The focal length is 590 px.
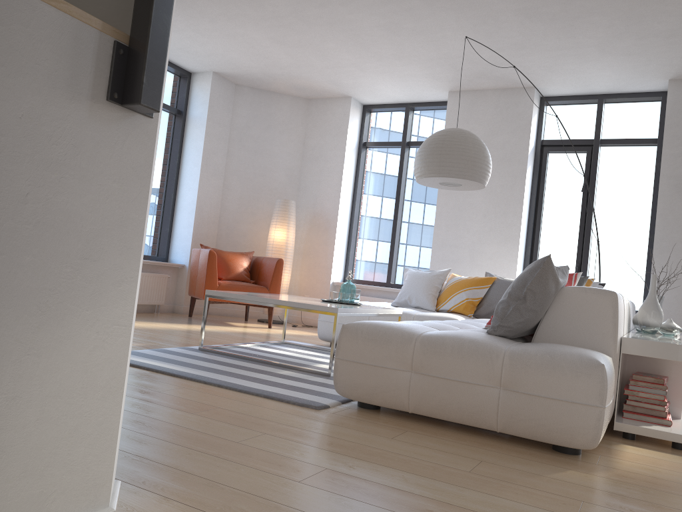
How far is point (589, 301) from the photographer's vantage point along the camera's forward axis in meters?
2.89

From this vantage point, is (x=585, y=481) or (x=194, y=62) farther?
(x=194, y=62)

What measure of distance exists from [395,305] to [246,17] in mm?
3106

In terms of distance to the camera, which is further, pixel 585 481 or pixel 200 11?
pixel 200 11

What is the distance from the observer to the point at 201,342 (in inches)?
166

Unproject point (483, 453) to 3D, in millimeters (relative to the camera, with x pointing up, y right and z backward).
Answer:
(-786, 568, -2359)

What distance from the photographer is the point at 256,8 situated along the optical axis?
17.7ft

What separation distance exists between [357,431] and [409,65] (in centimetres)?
483

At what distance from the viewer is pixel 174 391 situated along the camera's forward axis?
9.36 feet

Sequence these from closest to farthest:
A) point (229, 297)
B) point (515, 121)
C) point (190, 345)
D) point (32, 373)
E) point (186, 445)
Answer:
point (32, 373) → point (186, 445) → point (229, 297) → point (190, 345) → point (515, 121)

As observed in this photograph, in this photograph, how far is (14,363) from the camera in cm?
102

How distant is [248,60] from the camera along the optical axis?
6.75 metres

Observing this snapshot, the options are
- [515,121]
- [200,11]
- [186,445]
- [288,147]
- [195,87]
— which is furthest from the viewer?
[288,147]

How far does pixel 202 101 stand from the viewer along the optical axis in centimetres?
731

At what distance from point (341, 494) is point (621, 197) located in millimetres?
5820

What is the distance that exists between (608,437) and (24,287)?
9.19ft

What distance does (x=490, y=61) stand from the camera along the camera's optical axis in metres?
5.99

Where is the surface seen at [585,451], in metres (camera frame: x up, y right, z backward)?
(-0.85, 1.07, -2.58)

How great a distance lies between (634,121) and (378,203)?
3.14m

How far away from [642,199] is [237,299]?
467 centimetres

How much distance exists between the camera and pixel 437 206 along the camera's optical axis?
6.97 metres

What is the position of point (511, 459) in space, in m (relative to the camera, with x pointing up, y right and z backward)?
(-0.79, 0.66, -2.31)
